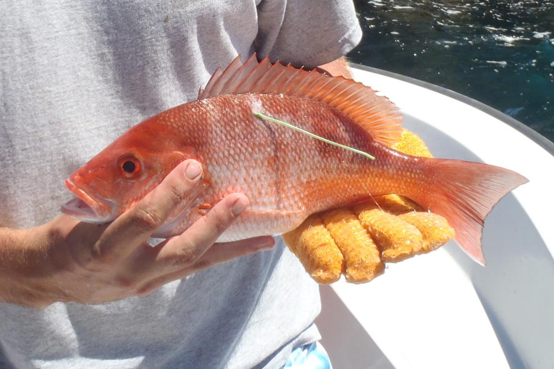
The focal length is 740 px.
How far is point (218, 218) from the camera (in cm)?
49.1
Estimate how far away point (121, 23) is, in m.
0.562
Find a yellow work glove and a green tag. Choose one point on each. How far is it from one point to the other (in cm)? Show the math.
Yellow work glove: pixel (368, 233), depth ≈ 53.7 cm
Green tag: pixel (313, 135), depth ≈ 55.0 cm
Gap across the image ≈ 8.2 cm
Depth gap = 55.0 - 53.7 = 1.3 cm
Straight-line distance = √(gap across the image² + depth gap²) = √(8.2² + 1.3²) = 8.3 cm
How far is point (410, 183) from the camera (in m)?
0.567
